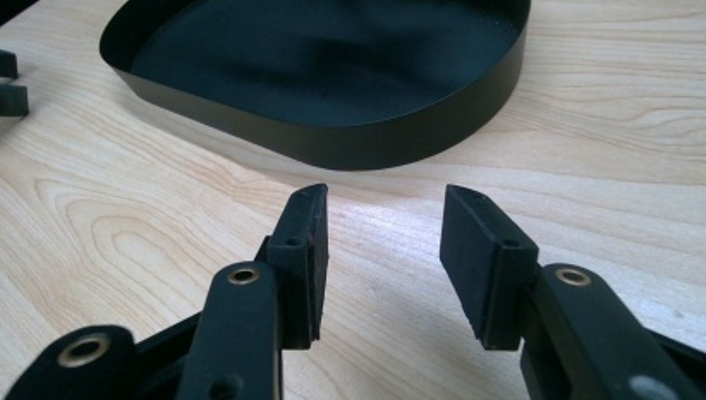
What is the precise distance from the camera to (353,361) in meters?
0.128

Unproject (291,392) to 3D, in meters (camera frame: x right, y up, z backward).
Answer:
(-0.021, -0.066, -0.127)

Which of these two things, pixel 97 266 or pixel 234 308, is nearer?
pixel 234 308

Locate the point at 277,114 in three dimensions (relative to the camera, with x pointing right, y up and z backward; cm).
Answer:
(-4.3, 4.9, -21.2)

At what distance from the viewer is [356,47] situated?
228mm

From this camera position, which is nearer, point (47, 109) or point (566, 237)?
point (566, 237)

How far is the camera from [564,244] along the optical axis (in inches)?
5.19

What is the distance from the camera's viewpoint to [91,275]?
0.591 ft

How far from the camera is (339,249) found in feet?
0.505

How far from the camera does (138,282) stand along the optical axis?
0.171 m

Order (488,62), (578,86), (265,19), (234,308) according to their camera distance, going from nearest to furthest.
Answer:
(234,308)
(578,86)
(488,62)
(265,19)

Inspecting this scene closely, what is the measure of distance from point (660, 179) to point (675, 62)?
6.7cm

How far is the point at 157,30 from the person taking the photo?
0.314m

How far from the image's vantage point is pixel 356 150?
16.1 centimetres

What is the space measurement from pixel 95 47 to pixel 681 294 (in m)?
0.433

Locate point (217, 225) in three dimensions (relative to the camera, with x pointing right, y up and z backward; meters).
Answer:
(-0.065, -0.012, -0.178)

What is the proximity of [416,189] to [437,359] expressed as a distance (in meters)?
0.069

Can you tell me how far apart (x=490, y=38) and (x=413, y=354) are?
0.550 feet

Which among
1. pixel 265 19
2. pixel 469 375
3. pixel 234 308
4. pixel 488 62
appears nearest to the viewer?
pixel 234 308

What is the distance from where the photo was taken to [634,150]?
0.145 m

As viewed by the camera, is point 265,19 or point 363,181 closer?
point 363,181

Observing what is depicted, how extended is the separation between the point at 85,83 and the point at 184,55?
9.4cm

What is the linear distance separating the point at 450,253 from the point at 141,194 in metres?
0.178
